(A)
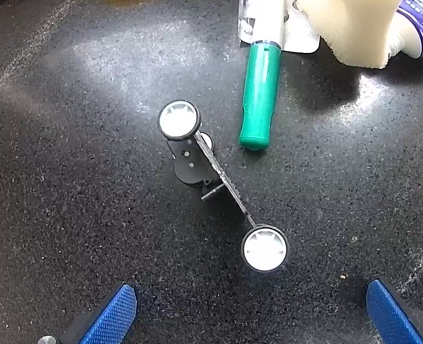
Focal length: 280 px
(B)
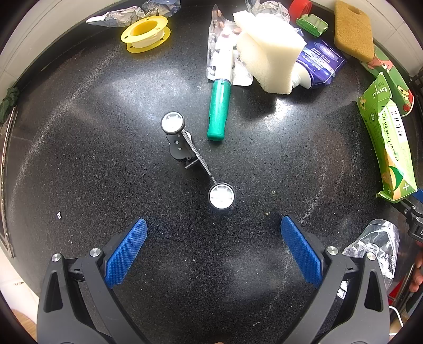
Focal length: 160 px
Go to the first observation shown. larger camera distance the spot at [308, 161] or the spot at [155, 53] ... spot at [155, 53]
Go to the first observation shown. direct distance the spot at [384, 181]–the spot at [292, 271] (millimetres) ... 66
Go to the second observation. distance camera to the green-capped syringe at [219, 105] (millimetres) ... 125
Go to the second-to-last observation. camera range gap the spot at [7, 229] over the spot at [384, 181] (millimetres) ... 27
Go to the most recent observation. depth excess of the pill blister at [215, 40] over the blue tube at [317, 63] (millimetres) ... 26
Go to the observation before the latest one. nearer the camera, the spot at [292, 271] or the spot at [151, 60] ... spot at [292, 271]
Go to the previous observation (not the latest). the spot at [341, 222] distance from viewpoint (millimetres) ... 122
